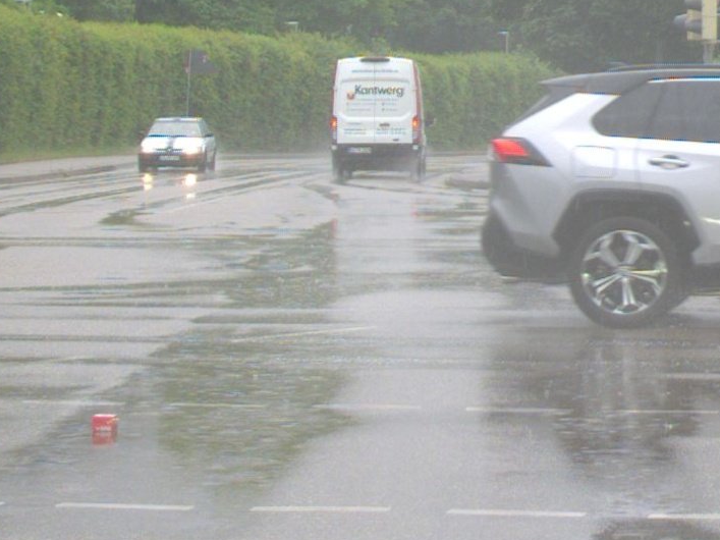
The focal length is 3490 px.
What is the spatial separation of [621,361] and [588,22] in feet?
158

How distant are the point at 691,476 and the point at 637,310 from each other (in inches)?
42.8

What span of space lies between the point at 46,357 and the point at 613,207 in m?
4.03

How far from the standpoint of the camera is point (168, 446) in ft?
50.1

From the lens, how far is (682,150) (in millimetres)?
21854

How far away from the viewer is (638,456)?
22017mm

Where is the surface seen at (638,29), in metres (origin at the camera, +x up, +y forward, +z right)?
(4.79, 69.76, 5.56)

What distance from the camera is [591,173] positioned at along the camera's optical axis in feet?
72.2

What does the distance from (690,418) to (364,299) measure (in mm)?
2229

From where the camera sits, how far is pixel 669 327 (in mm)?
21882

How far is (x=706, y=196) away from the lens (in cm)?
2187

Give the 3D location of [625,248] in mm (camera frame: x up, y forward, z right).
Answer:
(134, 21938, 1673)

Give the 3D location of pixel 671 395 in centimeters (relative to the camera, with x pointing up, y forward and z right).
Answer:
(-79, 2197, 196)

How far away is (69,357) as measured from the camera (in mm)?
20196

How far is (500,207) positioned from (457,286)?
24.9 inches

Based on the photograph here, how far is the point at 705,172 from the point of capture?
2185 centimetres

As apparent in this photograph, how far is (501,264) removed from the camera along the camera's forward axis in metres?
22.2

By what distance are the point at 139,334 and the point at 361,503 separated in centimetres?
922
